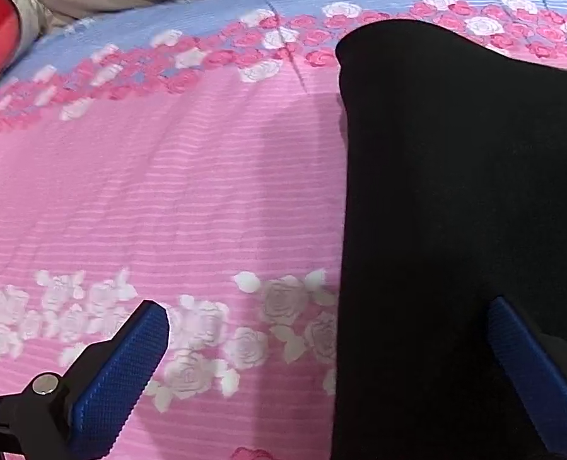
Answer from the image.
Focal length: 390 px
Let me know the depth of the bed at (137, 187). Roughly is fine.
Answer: about 25 centimetres
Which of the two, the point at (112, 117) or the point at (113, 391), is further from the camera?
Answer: the point at (112, 117)
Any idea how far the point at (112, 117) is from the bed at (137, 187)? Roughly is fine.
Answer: about 10 centimetres
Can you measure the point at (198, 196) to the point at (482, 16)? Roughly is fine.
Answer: about 31 centimetres
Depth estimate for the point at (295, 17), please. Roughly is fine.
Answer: about 34 centimetres
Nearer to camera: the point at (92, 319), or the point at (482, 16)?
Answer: the point at (92, 319)
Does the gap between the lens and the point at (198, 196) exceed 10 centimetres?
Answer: yes
